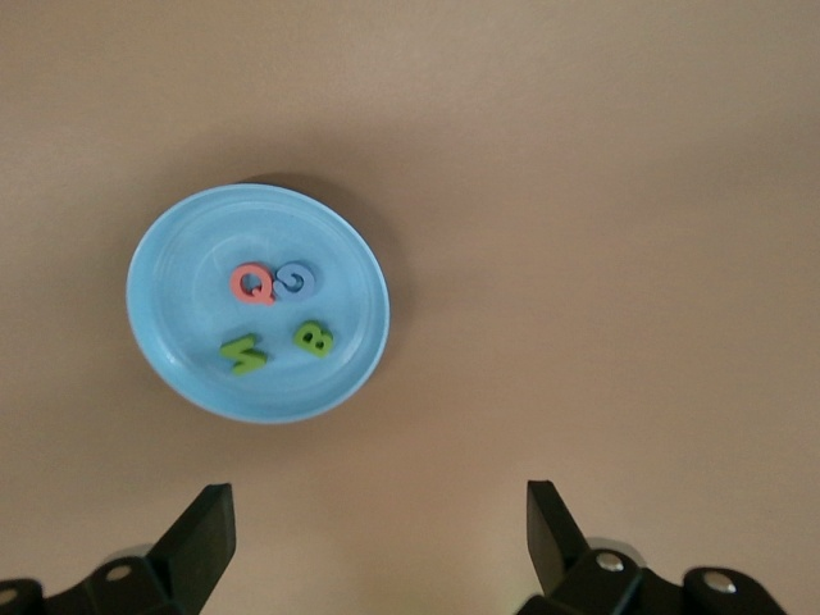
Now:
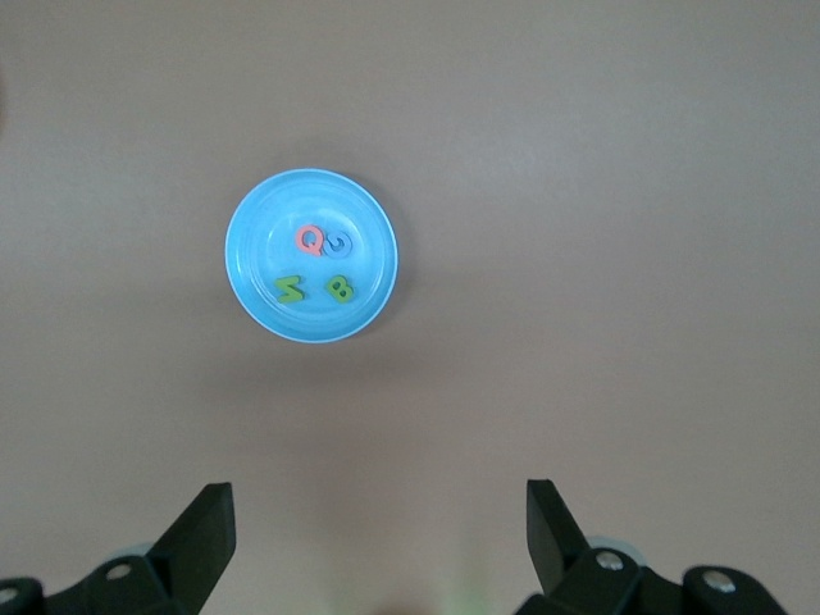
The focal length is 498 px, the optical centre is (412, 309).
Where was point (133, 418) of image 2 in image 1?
[85, 544]
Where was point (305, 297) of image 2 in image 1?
[269, 360]
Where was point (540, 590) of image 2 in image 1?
on the gripper
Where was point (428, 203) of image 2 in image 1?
[414, 195]
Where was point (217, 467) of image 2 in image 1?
hidden
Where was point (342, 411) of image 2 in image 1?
[354, 481]
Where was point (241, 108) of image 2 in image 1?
[86, 103]
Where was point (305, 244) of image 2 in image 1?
[247, 291]
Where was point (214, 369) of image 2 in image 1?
[171, 469]
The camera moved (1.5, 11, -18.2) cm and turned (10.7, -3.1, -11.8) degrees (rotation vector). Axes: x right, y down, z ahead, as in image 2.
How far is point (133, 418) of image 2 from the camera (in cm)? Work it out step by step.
Same point in image 1: (85, 544)
Lens distortion: small
With the camera's turn undone = (85, 544) rotated by (-10.7, 3.1, 11.8) degrees = (40, 580)
Shift in y = 580 - 418 = 162 px
Pixels from centre = 580 - 309 = 271 px
Depth = (focal length · move down - pixels from centre · move ahead) / shift = (498 · 11 - 271 · (-18.2)) / 162 = (5478 - (-4932.2)) / 162 = 10410.2 / 162 = 64.3 cm
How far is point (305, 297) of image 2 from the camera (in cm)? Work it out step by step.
Same point in image 1: (269, 360)
Lens distortion: small
With the camera's turn undone = (269, 360) rotated by (-10.7, 3.1, 11.8) degrees = (276, 426)
Shift in y = 426 - 297 = 129 px
Pixels from centre = 426 - 309 = 117 px
Depth = (focal length · move down - pixels from centre · move ahead) / shift = (498 · 11 - 117 · (-18.2)) / 129 = (5478 - (-2129.4)) / 129 = 7607.4 / 129 = 59.0 cm
